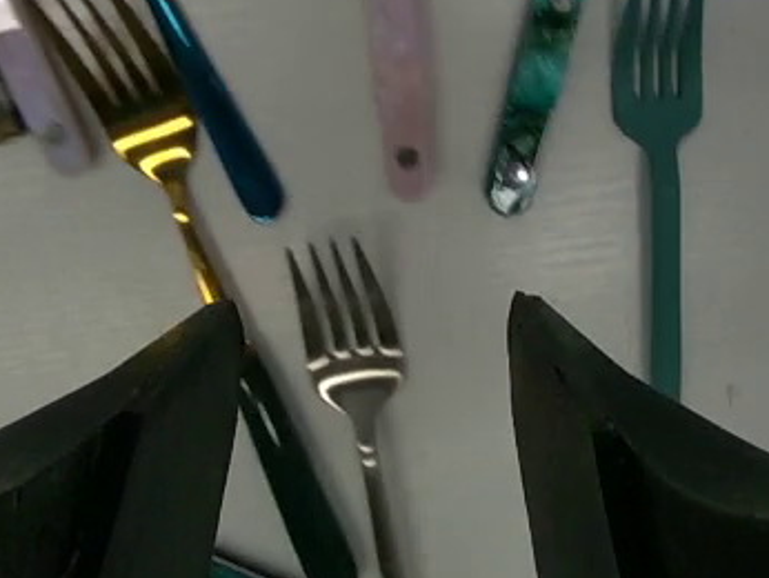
The Euclidean distance from the gripper fingertips to the gold fork at pixel (136, 92) is eleven centimetres.
Depth-wise, along the approach, the silver fork at pixel (352, 343) lies in front of the fingers by five centimetres.
The teal fork at pixel (658, 30) sits twenty-two centimetres from the camera.
The lateral move that lines the hand up with the teal fork at pixel (658, 30) is seven centimetres to the right.
